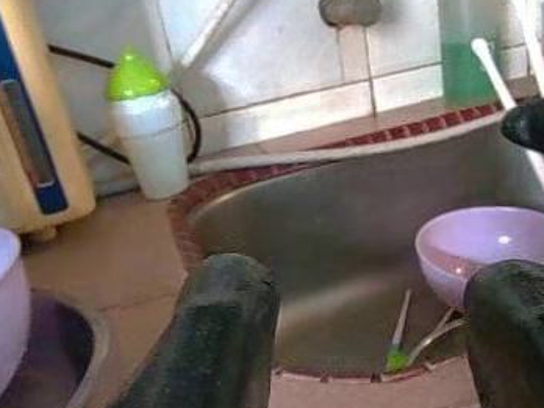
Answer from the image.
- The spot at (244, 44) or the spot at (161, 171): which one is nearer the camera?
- The spot at (161, 171).
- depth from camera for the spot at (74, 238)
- Roughly 18.7 inches.
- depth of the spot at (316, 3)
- Roughly 24.8 inches.
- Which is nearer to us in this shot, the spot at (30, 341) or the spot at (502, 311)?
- The spot at (502, 311).
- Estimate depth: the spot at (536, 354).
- Roughly 2.8 inches.
